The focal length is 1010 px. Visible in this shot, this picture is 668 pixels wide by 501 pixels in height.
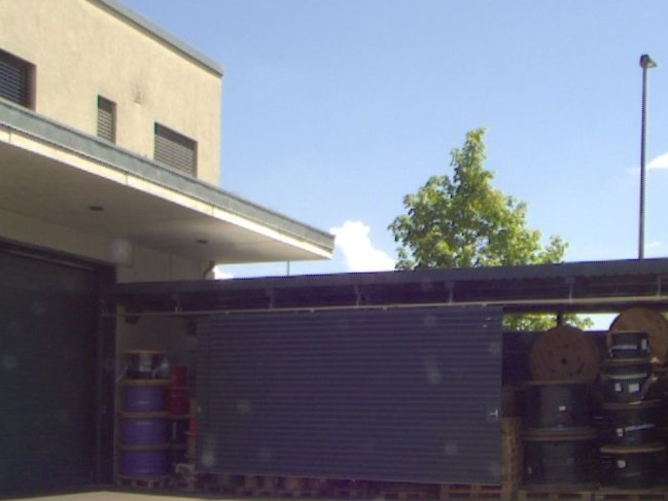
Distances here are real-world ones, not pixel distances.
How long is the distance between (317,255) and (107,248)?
14.3 ft

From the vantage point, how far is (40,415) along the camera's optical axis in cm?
1821

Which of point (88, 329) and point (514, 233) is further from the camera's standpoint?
point (514, 233)

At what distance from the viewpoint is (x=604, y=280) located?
16334 millimetres

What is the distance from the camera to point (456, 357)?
16081 millimetres

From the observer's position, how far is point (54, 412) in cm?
1861

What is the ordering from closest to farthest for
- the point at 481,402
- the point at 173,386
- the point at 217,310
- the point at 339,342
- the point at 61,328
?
the point at 481,402 < the point at 339,342 < the point at 61,328 < the point at 173,386 < the point at 217,310

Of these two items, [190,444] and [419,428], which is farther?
[190,444]

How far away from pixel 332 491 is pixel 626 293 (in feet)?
19.7

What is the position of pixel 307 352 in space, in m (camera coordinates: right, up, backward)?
(-0.45, -1.69, -17.31)

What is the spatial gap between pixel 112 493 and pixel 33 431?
1874 mm

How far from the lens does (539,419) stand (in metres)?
15.9

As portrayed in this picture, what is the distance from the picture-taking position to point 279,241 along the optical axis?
65.3 feet

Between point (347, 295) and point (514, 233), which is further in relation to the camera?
point (514, 233)

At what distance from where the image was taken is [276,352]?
1753cm

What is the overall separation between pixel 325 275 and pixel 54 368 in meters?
5.46

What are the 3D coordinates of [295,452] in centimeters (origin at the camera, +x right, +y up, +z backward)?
(-66, -332, -1712)

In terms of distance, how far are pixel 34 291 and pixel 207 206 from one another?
3641 mm

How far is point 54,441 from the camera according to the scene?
18488mm

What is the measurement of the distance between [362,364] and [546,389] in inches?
119

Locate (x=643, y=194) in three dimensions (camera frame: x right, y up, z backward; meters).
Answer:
(6.39, 1.06, -21.15)

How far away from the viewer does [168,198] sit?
16.5m

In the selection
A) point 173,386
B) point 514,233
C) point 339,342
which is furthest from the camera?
point 514,233
